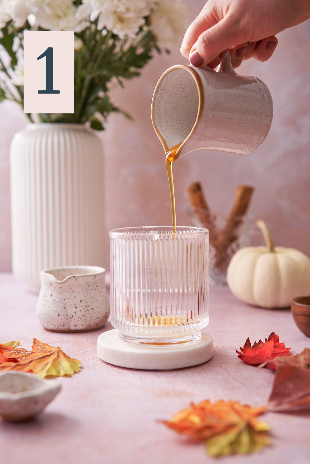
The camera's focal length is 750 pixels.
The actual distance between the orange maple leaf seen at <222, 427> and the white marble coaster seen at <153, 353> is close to 11.3 cm.
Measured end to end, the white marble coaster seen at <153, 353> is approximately 8.9 cm.
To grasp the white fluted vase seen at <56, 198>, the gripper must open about 10.5 cm.
